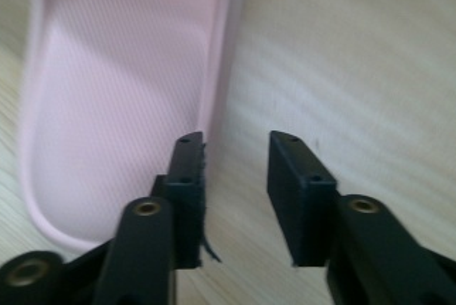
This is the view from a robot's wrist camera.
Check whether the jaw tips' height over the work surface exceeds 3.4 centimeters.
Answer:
Yes
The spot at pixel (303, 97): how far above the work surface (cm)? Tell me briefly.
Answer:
Its height is 0.0 centimeters.
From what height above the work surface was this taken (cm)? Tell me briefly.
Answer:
It's 16.1 centimeters up.
